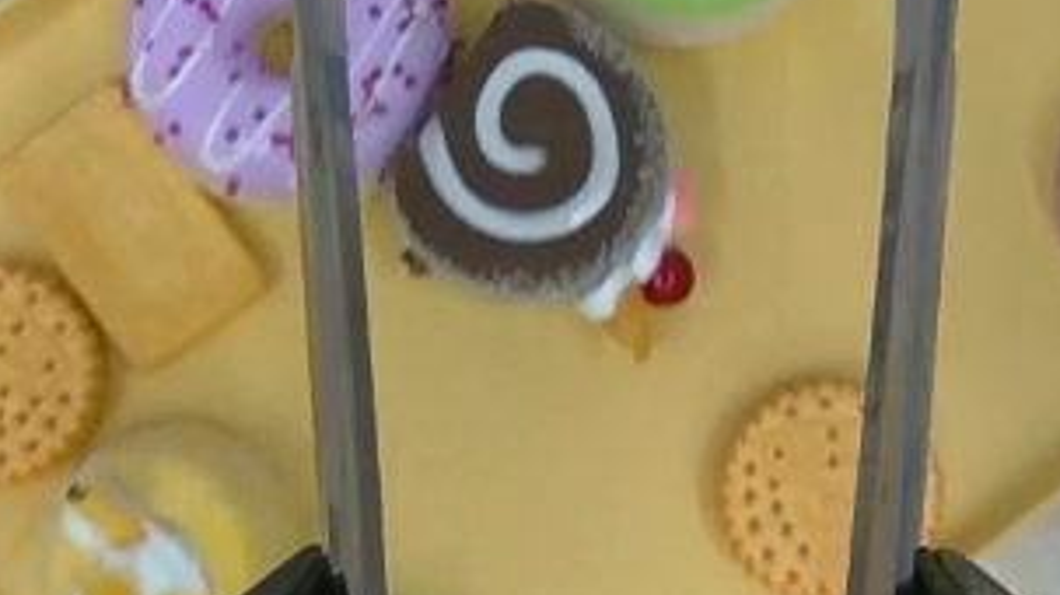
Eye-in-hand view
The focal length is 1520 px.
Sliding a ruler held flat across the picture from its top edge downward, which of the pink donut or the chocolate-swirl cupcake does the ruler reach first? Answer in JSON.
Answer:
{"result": "the pink donut"}
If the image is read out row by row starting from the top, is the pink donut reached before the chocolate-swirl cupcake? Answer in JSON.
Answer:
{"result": "yes"}
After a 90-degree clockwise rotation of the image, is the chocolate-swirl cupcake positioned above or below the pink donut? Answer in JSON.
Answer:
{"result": "below"}
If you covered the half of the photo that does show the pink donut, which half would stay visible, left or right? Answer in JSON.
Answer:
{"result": "right"}
